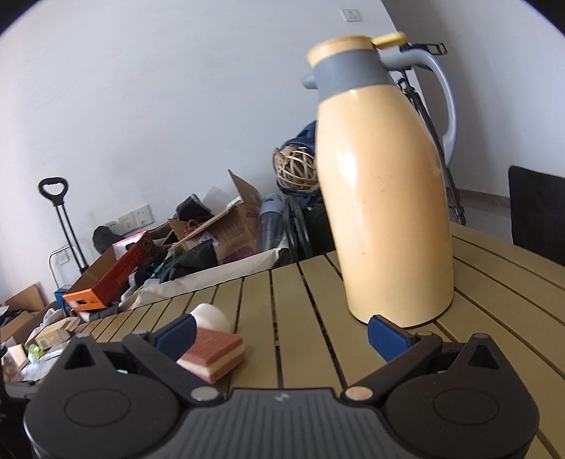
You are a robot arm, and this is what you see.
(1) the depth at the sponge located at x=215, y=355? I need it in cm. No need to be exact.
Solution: 25
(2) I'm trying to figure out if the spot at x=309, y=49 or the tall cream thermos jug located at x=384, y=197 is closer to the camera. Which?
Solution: tall cream thermos jug located at x=384, y=197
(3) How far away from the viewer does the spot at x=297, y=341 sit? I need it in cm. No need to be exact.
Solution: 30
